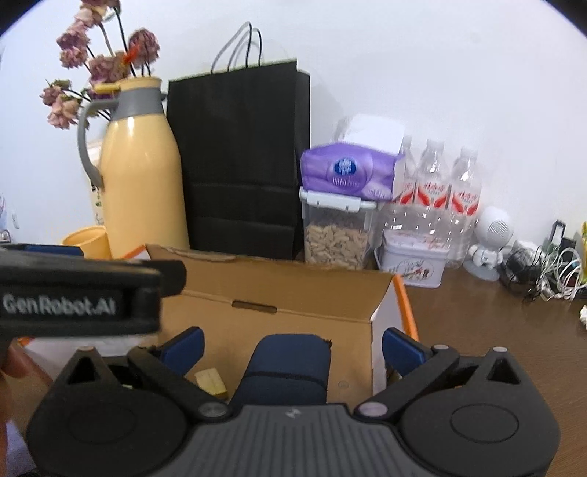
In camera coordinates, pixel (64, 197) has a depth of 69.3 cm.
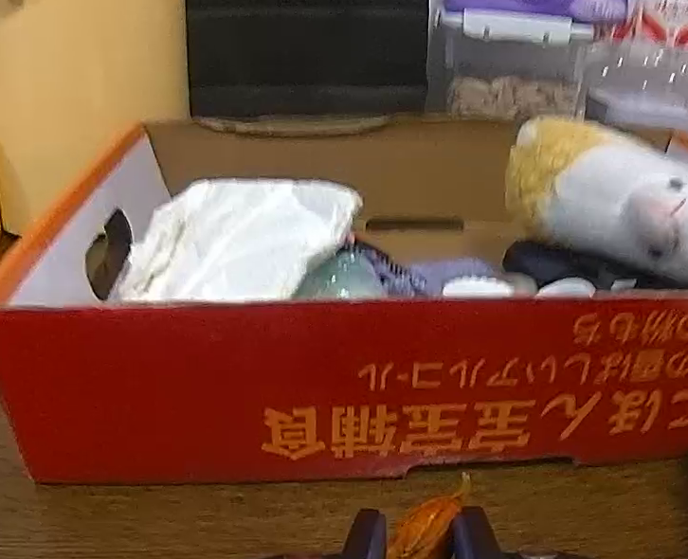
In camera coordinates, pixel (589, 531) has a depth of 20.0 cm.
